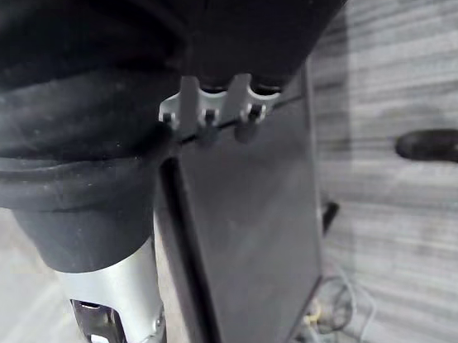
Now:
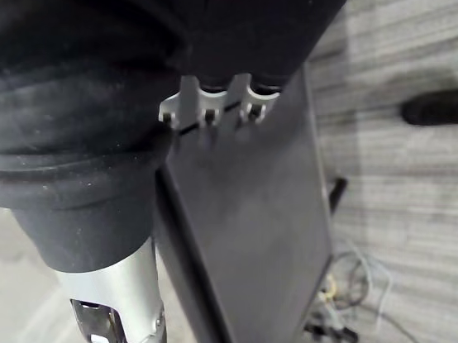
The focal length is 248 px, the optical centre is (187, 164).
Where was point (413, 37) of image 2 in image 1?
[410, 77]
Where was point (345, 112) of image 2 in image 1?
[342, 140]
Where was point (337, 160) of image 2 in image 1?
[331, 185]
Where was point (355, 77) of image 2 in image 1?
[354, 108]
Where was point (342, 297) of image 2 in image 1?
[326, 321]
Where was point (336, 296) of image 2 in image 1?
[319, 319]
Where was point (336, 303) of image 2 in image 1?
[320, 327]
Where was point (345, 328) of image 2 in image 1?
out of view
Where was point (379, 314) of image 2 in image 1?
[361, 341]
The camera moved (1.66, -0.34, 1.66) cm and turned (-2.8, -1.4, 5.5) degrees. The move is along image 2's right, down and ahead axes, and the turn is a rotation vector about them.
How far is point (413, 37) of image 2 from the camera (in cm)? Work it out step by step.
Same point in image 1: (410, 77)
Lens distortion: too large to triangulate
Depth by eye ≈ 43.4 cm
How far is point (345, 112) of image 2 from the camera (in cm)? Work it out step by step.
Same point in image 1: (342, 140)
Lens distortion: small
Corrected for the turn = (342, 140) rotated by (2.8, 1.4, -5.5) degrees = (348, 112)
Parallax in x = 348 − 345 = 3 px, too small to triangulate
Depth by eye ≈ 56.4 cm
